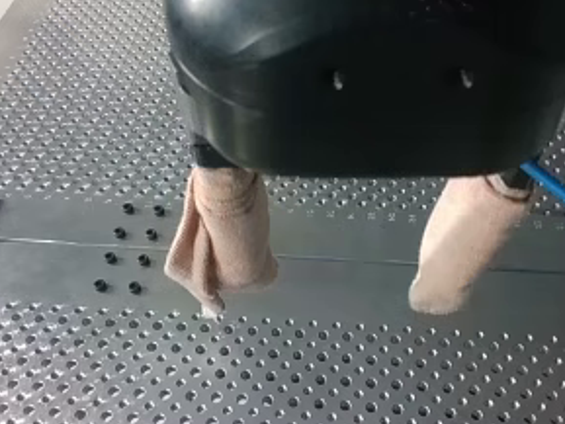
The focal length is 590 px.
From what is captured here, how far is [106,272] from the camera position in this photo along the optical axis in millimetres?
541

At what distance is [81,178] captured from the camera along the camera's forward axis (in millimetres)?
621

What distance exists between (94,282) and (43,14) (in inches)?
18.06

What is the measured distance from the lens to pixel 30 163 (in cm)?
63.7

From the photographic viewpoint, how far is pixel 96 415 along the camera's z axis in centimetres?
45.4

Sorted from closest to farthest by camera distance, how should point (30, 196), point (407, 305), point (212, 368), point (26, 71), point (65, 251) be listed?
point (212, 368) < point (407, 305) < point (65, 251) < point (30, 196) < point (26, 71)

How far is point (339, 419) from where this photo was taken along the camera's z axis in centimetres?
44.4

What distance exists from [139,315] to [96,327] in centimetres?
3.5

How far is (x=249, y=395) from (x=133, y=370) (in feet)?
0.313

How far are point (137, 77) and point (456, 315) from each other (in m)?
0.468

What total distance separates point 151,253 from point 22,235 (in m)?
0.125

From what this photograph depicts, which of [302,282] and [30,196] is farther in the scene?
[30,196]

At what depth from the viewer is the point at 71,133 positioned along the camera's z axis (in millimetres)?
666

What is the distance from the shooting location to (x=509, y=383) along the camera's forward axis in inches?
17.98

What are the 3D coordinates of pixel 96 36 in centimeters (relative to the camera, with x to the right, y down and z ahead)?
(-23.7, -22.5, 78.8)

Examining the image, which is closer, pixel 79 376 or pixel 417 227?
pixel 79 376

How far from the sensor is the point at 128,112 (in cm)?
68.7

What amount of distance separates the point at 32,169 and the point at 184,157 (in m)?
0.155

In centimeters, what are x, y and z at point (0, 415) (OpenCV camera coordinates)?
(-21.2, 15.4, 45.8)

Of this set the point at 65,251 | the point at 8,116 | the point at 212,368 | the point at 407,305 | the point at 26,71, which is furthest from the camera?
the point at 26,71

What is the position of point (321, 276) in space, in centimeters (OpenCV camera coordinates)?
(3.5, 5.8, 53.1)

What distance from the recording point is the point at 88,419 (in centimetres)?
45.2
